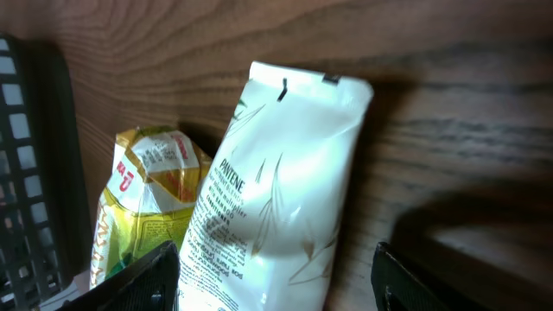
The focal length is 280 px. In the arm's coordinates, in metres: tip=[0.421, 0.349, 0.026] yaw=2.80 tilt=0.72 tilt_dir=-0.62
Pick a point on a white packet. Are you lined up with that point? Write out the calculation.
White packet: pixel (257, 250)
Going straight down, the gripper lands at: (273, 257)
Offset right in the picture ≈ -0.001 m
Offset up in the picture ≈ 0.004 m
Picture right, in the arm's axes = (cos(yaw), sin(yaw)) = (cos(2.80), sin(2.80)) = (-0.942, 0.335)
Picture up, in the arm's axes = (-sin(yaw), cos(yaw)) = (-0.335, -0.942)
Move = offset right × picture right + offset up × picture up = -0.001 × (-0.942, 0.335) + 0.004 × (-0.335, -0.942) = (0.000, -0.004) m
Goal = tip + move = (0.421, 0.349) + (0.000, -0.004) = (0.421, 0.345) m
Length of the move = √(0.000² + (-0.004)²) = 0.004 m
Lined up (within 0.02 m)? 0.004 < 0.02, so yes
